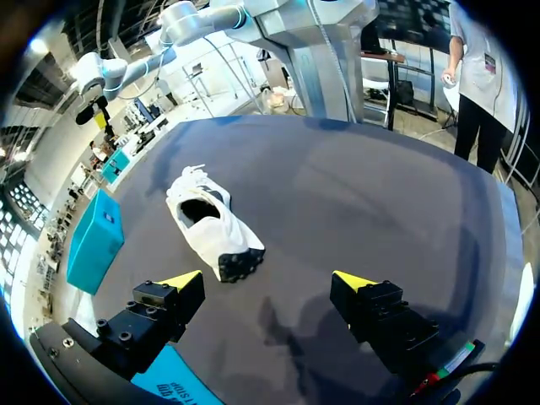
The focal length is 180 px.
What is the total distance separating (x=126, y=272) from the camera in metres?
0.361

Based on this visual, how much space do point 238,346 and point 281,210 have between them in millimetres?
236

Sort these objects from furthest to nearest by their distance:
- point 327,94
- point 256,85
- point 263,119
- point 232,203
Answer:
point 256,85, point 327,94, point 263,119, point 232,203

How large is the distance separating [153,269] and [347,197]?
0.435m

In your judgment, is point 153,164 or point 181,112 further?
point 181,112

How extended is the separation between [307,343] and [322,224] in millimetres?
178

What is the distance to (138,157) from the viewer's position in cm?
118.5

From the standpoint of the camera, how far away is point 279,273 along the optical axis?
0.247m

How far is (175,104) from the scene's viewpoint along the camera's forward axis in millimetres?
3815

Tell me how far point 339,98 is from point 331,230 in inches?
27.17

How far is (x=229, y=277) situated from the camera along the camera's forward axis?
0.250m

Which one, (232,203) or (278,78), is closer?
(232,203)

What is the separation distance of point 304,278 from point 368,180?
0.206 meters

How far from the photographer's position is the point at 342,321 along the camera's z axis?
0.179 metres

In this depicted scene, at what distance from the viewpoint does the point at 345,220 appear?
26.0 centimetres

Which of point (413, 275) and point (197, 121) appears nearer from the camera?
point (413, 275)

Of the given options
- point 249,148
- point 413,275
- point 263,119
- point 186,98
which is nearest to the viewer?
point 413,275

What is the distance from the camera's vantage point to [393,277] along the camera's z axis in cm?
18.4

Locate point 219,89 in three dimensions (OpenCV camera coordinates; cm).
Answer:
(-114.1, -277.5, 343.0)

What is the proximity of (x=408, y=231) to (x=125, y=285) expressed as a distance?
2.102 ft

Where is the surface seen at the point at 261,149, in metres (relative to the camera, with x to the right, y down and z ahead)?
(-0.018, -0.147, 0.444)

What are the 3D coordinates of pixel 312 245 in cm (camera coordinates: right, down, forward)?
(6.6, 5.8, 25.6)

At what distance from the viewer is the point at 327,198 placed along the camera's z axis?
0.294 m
